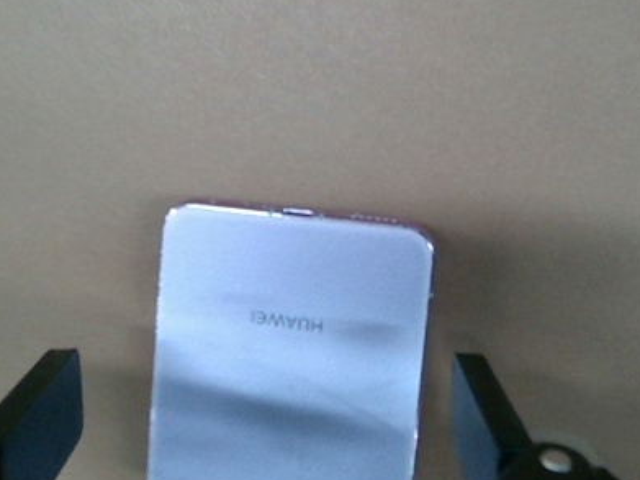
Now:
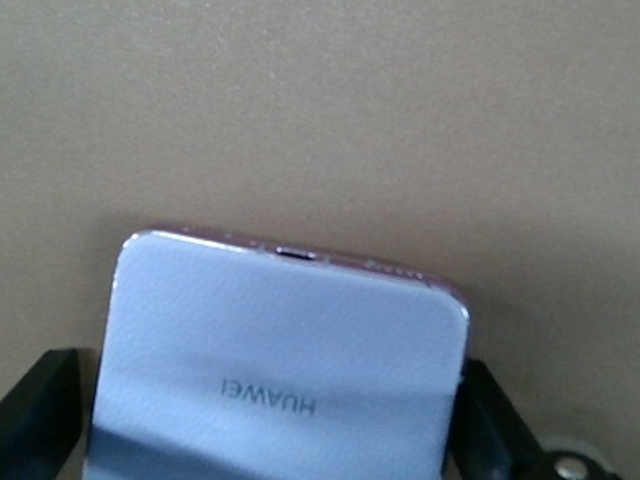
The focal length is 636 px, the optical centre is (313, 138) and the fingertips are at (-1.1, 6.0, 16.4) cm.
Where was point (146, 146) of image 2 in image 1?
[169, 142]
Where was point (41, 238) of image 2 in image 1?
[97, 222]
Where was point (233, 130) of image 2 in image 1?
[235, 122]
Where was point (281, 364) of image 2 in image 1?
[294, 295]
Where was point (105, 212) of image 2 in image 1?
[145, 196]
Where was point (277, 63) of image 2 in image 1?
[264, 66]
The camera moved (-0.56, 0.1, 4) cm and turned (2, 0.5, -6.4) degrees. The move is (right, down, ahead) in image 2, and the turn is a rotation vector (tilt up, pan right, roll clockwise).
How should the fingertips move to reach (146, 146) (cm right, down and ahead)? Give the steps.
Same point in image 1: (169, 142)
Lens distortion: small
With the camera's turn undone = (169, 142) rotated by (-2, -0.5, 6.4) degrees = (162, 148)
Parallax in x = 162 - 146 = 16 px
Pixels from centre = 162 - 313 = -151 px
Depth = (focal length · move right - pixels from centre · move ahead) / parallax = (636 · (-0.56) - (-151) · 4) / 16 = (-356.16 - (-604)) / 16 = 247.84 / 16 = 15.5 cm
Right of the camera = (x - centre x) · depth / focal length = (146 - 313) · 15.5 / 636 = -4.1 cm
Down from the camera = (y - centre y) · depth / focal length = (146 - 138) · 15.5 / 636 = 0.2 cm
Offset = (right, down, depth) - fingertips = (-4.1, 0.2, 15.5) - (-1.1, 6.0, 16.4) = (-3.0, -5.8, -0.9) cm
Between the fingers? no
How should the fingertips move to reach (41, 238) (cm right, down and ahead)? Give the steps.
Same point in image 1: (97, 222)
Lens distortion: small
With the camera's turn undone = (97, 222) rotated by (-2, -0.5, 6.4) degrees = (80, 220)
Parallax in x = 80 - 41 = 39 px
Pixels from centre = 80 - 313 = -233 px
Depth = (focal length · move right - pixels from centre · move ahead) / parallax = (636 · (-0.56) - (-233) · 4) / 39 = (-356.16 - (-932)) / 39 = 575.84 / 39 = 14.8 cm
Right of the camera = (x - centre x) · depth / focal length = (41 - 313) · 14.8 / 636 = -6.3 cm
Down from the camera = (y - centre y) · depth / focal length = (238 - 138) · 14.8 / 636 = 2.3 cm
Offset = (right, down, depth) - fingertips = (-6.3, 2.3, 14.8) - (-1.1, 6.0, 16.4) = (-5.2, -3.7, -1.6) cm
Between the fingers? no
